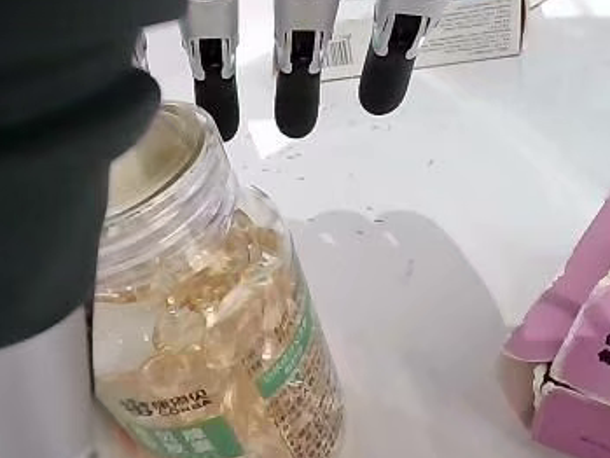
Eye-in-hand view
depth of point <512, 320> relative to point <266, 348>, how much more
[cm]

In this image, point <512, 320> is behind point <266, 348> by roughly 5.8 cm.

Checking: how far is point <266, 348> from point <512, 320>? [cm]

Point <512, 320> lies at a distance from point <266, 348> of about 9.3 cm.

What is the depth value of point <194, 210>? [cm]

Relative to the camera, point <194, 210> sits at a depth of 9.7 cm.

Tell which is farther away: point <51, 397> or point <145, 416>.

Comparing point <51, 397> with point <145, 416>, the object at greater depth is point <145, 416>.

